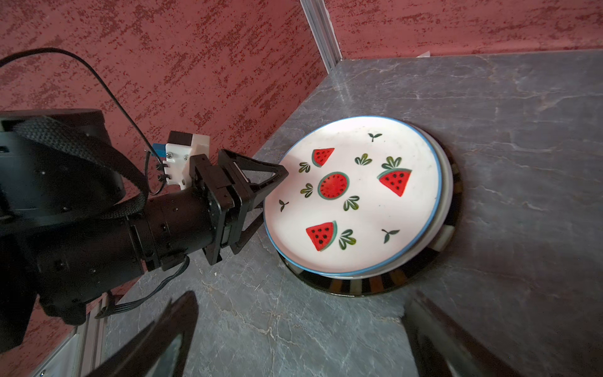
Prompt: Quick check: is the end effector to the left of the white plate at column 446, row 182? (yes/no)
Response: yes

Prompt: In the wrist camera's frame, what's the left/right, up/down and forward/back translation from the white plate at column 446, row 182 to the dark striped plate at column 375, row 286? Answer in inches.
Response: left by 2.8 in, then down by 3.4 in, then back by 0.4 in

